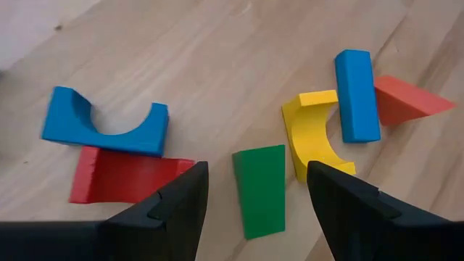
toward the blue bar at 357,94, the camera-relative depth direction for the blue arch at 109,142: farther
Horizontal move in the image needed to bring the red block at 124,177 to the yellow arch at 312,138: right.
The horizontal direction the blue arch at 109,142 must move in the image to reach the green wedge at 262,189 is right.
